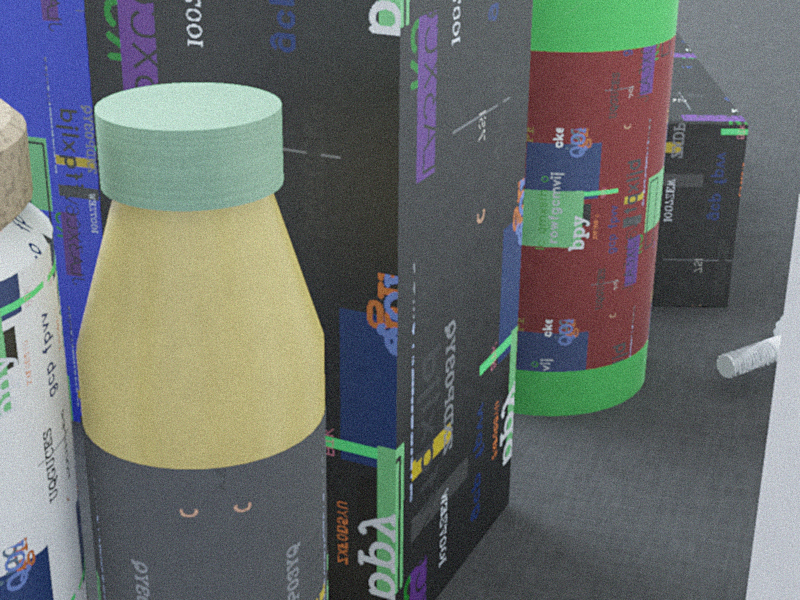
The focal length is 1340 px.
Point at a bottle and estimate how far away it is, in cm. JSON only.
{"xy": [201, 358], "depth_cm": 21.5}
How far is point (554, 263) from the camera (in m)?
0.393
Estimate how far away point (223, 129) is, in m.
0.206
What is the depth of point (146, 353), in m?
0.215
